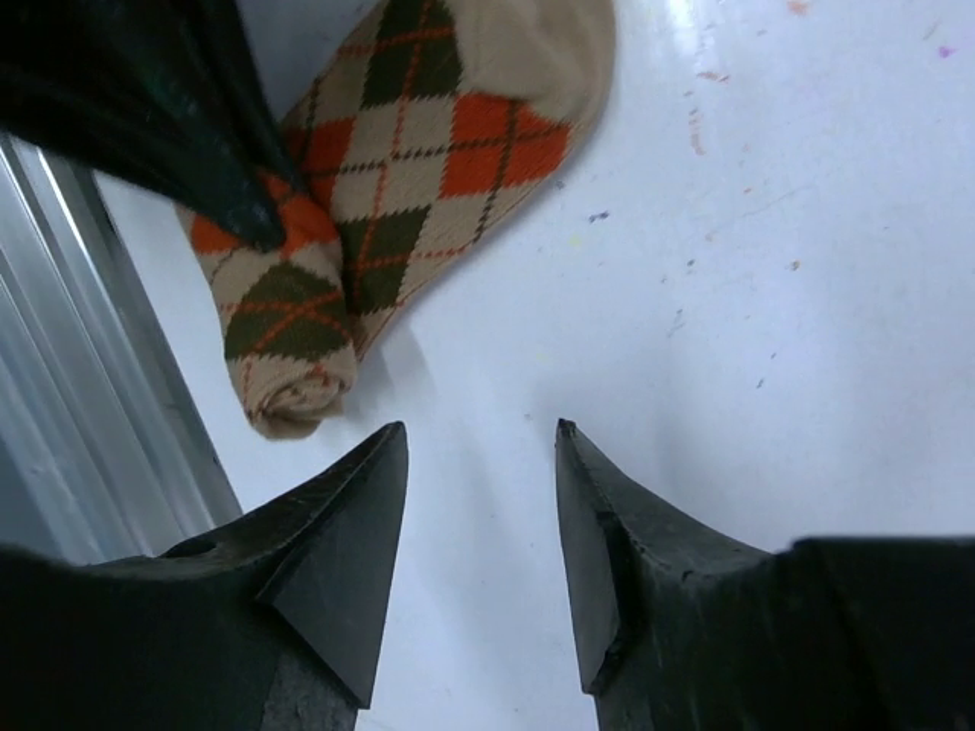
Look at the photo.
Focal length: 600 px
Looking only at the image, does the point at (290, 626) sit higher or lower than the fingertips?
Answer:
lower
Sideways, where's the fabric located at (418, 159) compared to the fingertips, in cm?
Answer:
2.1 cm to the left
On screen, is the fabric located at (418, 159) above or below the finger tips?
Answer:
above
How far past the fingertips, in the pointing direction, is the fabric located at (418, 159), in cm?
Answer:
8.6 cm
